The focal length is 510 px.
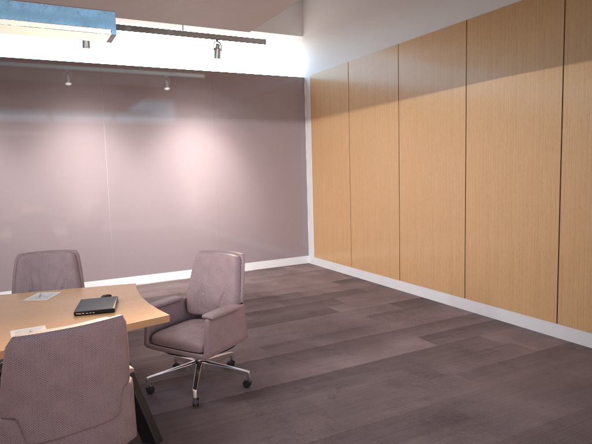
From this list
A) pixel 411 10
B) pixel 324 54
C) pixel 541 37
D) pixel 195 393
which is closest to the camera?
pixel 195 393

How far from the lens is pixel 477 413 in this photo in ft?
10.7

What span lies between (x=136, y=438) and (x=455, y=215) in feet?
12.9

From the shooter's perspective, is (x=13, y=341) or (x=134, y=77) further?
(x=134, y=77)

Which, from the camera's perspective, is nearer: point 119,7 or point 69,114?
point 119,7

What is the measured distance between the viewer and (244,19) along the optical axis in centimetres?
522

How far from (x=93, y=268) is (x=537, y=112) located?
5.72 meters

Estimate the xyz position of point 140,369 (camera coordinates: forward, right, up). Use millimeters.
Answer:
(4133, -1256, -1186)

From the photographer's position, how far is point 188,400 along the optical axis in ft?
11.6

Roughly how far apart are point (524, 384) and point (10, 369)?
3245mm

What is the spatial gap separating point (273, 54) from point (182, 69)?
60.9 inches

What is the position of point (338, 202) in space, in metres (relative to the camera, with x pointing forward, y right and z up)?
(7.64, 0.63, 0.30)

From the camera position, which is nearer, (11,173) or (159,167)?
(11,173)

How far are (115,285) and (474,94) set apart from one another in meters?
3.89

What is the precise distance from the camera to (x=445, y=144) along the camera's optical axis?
5.63m

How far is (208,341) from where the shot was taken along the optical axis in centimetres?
340

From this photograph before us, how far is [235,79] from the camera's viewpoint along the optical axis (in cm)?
774

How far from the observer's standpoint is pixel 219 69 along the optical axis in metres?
7.95

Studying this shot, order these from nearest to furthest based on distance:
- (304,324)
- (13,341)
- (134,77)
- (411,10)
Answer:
1. (13,341)
2. (304,324)
3. (411,10)
4. (134,77)

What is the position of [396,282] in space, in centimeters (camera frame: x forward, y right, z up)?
(657, 129, -77)

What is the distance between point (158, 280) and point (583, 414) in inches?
224

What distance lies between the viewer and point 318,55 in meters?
7.86

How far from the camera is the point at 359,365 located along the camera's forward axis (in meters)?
4.08
